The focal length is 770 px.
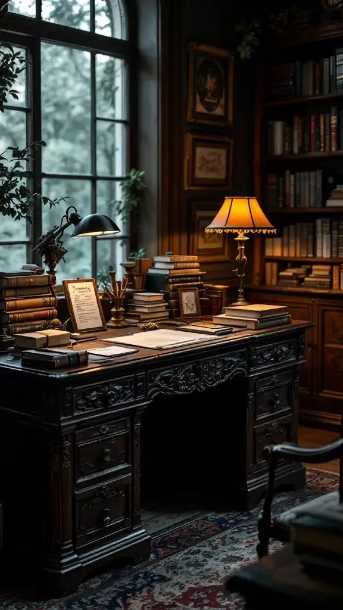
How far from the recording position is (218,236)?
519 centimetres

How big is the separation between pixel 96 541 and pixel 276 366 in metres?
1.42

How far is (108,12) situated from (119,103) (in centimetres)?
53

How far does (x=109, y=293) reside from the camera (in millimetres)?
4047

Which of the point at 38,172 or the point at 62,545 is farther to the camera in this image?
the point at 38,172

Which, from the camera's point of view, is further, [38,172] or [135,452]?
[38,172]

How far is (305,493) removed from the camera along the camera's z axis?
163 inches

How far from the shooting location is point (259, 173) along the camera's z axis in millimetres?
5438

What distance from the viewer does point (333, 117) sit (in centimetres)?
512

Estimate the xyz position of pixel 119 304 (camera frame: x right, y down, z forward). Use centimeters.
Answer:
(-27, 0, 406)

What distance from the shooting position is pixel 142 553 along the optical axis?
332cm

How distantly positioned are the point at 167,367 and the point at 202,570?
0.86 meters

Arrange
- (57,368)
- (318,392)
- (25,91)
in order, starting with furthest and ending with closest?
(318,392) → (25,91) → (57,368)

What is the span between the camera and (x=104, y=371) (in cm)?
304

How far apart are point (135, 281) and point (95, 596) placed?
1.91m

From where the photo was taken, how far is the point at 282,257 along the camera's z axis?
18.0ft

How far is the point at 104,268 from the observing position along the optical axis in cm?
469

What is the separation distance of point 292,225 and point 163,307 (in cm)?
170

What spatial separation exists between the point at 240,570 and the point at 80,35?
11.4 ft

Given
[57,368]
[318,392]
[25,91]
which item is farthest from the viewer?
[318,392]

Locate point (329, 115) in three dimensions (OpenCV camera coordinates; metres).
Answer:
(1.05, -1.26, 5.15)

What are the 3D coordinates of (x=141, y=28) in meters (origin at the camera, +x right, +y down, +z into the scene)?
(-0.18, -1.70, 4.75)
